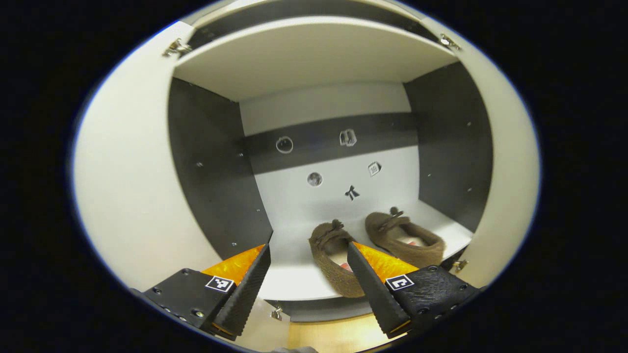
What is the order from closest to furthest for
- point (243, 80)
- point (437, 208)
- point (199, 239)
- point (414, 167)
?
point (199, 239) → point (243, 80) → point (437, 208) → point (414, 167)

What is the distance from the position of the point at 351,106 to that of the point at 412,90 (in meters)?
0.21

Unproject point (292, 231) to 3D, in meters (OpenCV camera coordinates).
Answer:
(-0.064, 0.188, 0.449)

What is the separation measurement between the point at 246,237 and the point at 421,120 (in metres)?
0.56

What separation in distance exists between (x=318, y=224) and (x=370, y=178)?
225 mm

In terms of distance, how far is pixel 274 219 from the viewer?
1.501ft

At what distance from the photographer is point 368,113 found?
1.273 feet

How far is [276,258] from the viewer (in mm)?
336

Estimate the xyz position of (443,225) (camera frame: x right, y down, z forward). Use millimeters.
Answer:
(333, 141, 280)

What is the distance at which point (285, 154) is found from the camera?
40.6 centimetres

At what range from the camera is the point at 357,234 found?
0.39m

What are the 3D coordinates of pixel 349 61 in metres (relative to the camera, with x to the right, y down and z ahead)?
(0.073, -0.269, 0.229)

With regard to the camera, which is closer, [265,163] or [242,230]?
[242,230]

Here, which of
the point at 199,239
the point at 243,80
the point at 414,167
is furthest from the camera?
the point at 414,167

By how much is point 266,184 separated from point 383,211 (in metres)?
0.38

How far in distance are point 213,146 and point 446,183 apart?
1.791ft

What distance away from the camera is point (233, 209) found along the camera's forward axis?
0.28m

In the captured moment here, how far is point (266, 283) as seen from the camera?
9.90 inches

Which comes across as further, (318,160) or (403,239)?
(318,160)

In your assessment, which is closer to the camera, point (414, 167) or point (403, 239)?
point (403, 239)

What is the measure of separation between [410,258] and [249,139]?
1.550ft

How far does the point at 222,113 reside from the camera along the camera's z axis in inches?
10.95

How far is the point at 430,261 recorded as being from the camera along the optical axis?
15.7 cm
